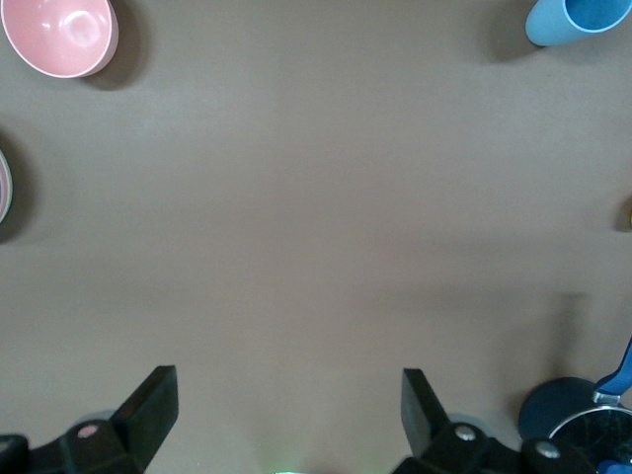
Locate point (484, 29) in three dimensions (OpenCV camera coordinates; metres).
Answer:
(0.224, -0.283, 0.511)

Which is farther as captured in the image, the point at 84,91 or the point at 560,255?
the point at 560,255

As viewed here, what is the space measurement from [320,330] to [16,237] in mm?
495

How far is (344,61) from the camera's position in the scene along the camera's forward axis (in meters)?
0.522

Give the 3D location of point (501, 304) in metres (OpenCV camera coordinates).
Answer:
(0.285, 0.103, 0.592)

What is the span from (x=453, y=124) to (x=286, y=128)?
9.29 inches

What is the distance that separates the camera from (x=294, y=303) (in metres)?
0.598

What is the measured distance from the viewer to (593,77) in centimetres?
52.1

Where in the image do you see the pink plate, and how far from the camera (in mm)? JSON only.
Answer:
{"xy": [3, 188], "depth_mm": 536}

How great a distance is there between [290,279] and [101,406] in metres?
0.401

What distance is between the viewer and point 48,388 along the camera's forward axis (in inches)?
25.27

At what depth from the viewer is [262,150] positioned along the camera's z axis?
0.548 m

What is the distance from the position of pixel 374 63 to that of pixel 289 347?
442mm

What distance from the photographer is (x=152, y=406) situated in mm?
127

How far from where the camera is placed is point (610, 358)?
23.98 inches

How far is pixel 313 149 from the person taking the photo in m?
0.546
